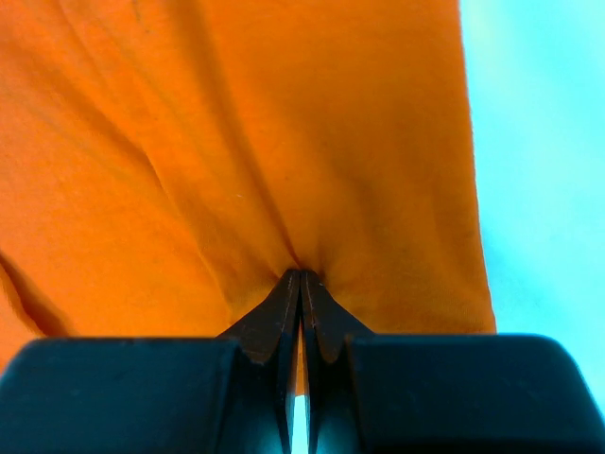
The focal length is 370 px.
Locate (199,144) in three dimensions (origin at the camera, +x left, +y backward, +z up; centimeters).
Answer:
(3.3, -12.2, 2.7)

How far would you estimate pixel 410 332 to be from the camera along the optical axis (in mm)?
157

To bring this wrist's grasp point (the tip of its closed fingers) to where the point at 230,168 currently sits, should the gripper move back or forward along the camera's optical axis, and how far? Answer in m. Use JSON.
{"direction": "back", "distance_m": 0.023}

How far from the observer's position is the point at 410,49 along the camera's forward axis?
0.362ft

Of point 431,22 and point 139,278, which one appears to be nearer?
point 431,22

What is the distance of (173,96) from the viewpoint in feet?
0.38

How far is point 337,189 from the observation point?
132mm

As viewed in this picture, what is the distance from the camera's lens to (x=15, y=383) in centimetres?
3.1

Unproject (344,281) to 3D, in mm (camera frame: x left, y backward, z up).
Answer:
(-18, -146, -22)

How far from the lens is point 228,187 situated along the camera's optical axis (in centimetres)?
12.9

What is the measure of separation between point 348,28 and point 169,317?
0.12 m

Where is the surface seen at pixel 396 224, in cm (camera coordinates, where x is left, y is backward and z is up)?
(-3.6, -13.7, 0.0)

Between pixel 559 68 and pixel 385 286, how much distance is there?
92 mm

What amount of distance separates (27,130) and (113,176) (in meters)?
0.03

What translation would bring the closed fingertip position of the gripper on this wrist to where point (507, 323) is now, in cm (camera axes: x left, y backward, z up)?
(-9.3, -1.7, -2.3)

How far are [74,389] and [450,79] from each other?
122 mm

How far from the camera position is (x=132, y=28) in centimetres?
10.7

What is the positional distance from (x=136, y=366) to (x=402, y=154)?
0.11 meters

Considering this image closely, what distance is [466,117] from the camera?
0.12 metres

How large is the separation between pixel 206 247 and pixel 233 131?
0.04m

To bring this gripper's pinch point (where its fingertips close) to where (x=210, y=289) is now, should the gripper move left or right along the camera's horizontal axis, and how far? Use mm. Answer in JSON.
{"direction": "left", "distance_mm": 35}

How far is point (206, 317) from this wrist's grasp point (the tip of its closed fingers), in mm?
42

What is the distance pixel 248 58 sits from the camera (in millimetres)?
112

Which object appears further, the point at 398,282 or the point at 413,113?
the point at 398,282

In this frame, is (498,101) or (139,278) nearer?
(498,101)
